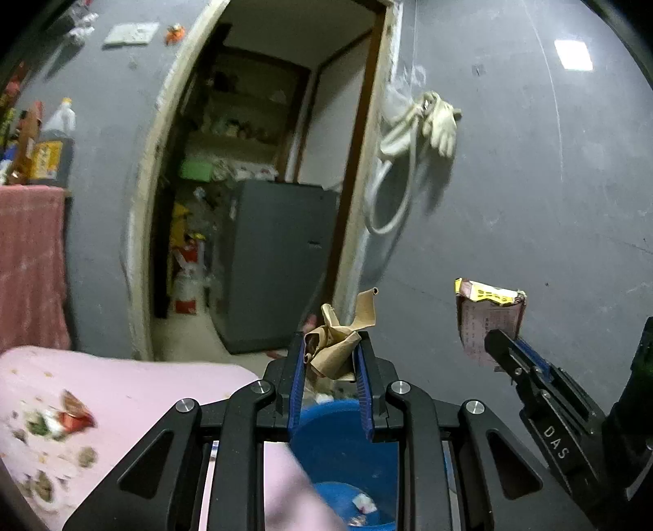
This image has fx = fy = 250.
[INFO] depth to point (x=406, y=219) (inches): 33
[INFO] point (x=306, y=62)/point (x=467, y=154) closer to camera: point (x=467, y=154)
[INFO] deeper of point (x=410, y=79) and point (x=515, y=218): point (x=410, y=79)
